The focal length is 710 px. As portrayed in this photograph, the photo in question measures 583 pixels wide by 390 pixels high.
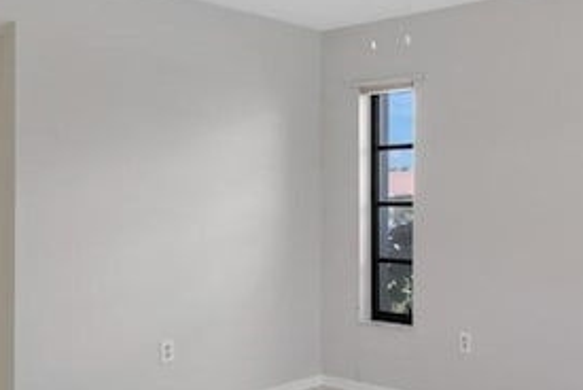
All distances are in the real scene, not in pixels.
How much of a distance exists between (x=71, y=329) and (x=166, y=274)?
62cm

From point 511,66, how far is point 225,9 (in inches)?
75.0

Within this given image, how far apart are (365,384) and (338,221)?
119 cm

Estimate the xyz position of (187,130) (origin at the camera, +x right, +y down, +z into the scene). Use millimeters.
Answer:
(-609, -400, 4663)

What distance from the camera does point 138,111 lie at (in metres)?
4.44

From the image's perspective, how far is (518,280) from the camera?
4.13m

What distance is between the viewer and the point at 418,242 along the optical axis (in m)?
4.71

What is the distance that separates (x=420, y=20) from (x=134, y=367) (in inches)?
110

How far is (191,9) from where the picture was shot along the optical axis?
4673 mm

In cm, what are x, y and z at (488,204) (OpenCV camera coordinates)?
(123, 6, 429)

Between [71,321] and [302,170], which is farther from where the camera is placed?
[302,170]

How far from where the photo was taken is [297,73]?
5.27m

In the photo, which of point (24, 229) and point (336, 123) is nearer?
point (24, 229)

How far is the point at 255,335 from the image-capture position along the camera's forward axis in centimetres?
501

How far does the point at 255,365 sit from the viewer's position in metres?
5.00

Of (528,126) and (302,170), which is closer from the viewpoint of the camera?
(528,126)

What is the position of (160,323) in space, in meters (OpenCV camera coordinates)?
(-0.75, 0.77, 4.53)

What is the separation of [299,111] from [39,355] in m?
2.32

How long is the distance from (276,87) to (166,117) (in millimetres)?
907

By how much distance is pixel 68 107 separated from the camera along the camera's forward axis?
4.18 metres

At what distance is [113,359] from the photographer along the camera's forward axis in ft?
14.2
